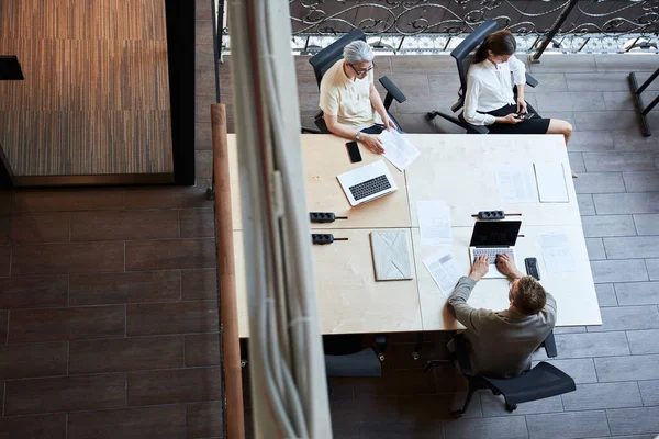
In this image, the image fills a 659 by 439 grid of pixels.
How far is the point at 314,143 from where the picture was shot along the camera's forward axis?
4.08 metres

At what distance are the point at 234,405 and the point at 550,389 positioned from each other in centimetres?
175

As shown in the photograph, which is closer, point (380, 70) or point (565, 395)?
point (565, 395)

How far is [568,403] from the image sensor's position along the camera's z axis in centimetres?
441

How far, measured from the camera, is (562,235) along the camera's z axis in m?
4.04

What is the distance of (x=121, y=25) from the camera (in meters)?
4.01

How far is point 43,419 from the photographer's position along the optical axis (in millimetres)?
3918

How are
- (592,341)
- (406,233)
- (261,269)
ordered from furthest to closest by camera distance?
(592,341) > (406,233) > (261,269)

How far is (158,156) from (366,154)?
1335mm

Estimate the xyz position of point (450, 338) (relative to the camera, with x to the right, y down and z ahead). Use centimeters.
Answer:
(79, 78, 446)

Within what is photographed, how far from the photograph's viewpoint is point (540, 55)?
560 centimetres

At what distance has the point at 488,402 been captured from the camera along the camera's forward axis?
4.33 m

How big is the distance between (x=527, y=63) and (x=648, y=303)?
83.5 inches

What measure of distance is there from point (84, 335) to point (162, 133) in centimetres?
131

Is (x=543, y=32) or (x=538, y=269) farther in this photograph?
(x=543, y=32)

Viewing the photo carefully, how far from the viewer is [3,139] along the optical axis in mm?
4020

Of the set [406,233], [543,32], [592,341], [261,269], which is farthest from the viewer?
[543,32]

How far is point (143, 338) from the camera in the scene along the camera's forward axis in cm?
416

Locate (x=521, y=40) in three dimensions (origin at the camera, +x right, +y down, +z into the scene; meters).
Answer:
(1.60, -1.50, 5.70)

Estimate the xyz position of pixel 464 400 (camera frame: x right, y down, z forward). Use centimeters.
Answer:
(85, 115, 434)

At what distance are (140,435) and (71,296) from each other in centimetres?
95

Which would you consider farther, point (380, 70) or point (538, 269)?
point (380, 70)

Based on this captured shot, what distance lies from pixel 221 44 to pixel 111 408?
269cm
